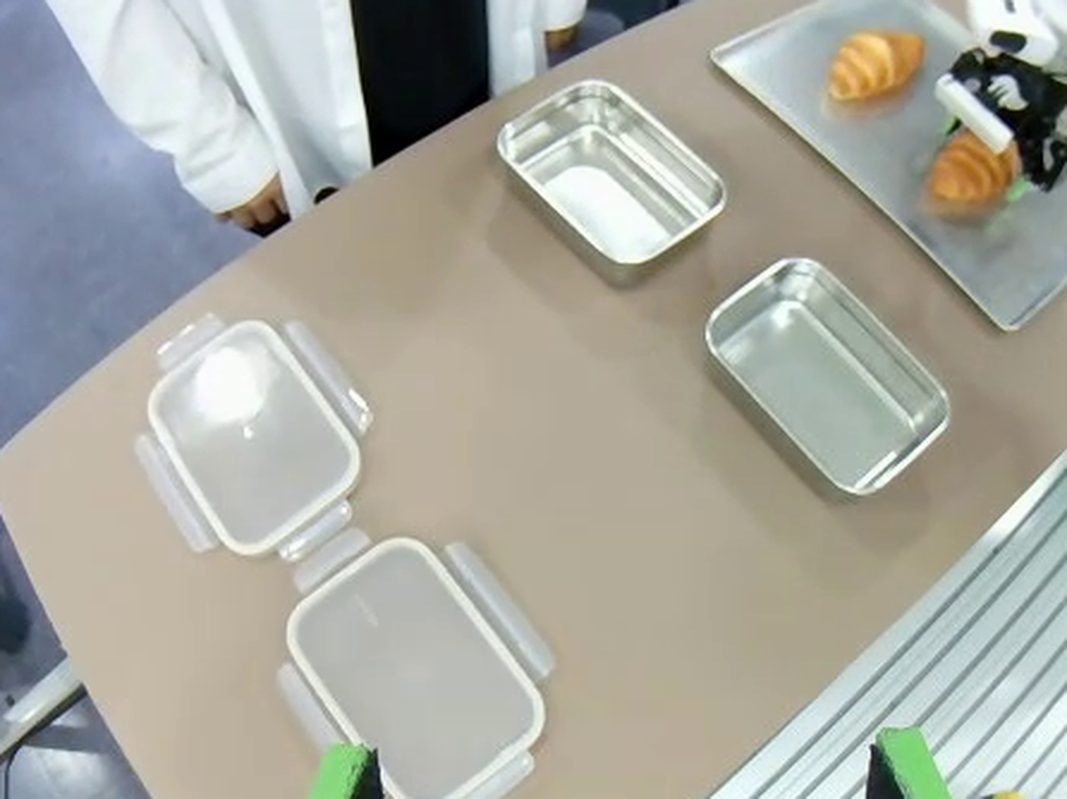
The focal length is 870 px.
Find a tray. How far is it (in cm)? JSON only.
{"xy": [814, 364], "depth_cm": 70.0}
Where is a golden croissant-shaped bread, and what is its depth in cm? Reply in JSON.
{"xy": [879, 63], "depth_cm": 76.4}
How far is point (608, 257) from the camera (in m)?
0.67
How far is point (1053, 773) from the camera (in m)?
0.77
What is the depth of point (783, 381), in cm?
69.4
